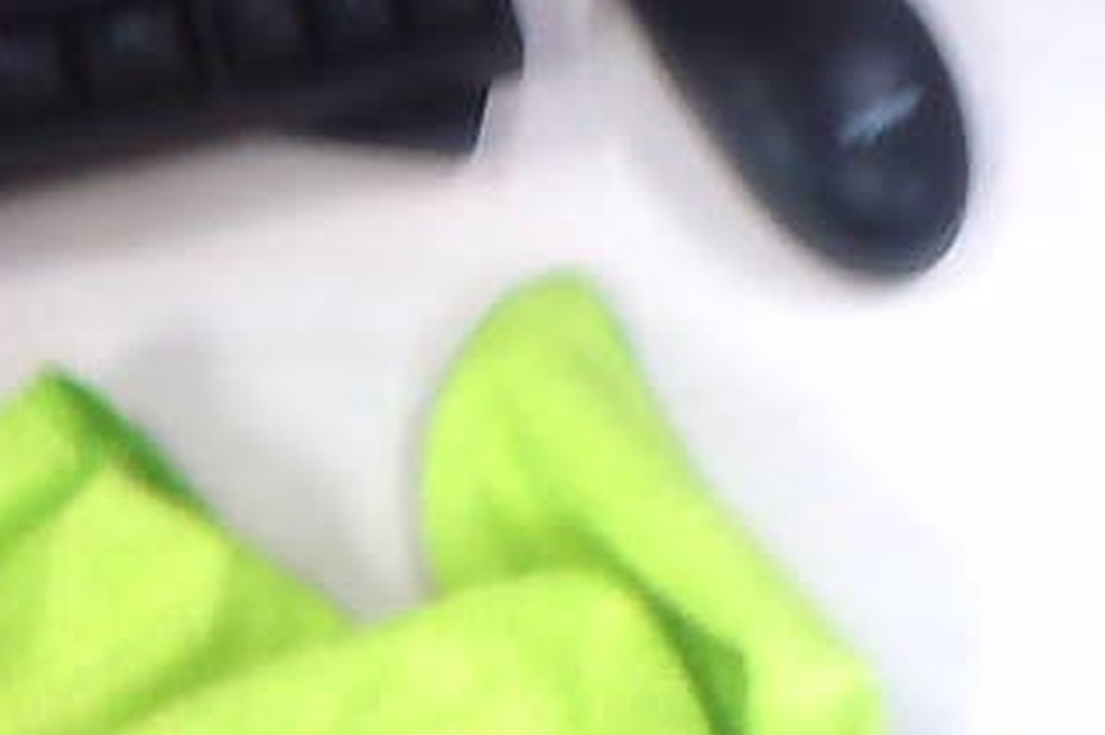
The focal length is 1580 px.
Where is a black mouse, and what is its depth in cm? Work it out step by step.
Location: (799, 53)
Endpoints: (725, 147), (914, 10)
Size in pixels = √((914 − 725)² + (147 − 10)²) = 233 px
True size ≈ 5.5 cm
Distance = focal length × true size ÷ size in pixels = 1580 × 5.5 ÷ 233 = 37.3 cm
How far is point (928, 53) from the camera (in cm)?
36.9
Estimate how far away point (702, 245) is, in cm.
37.5
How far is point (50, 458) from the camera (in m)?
0.302
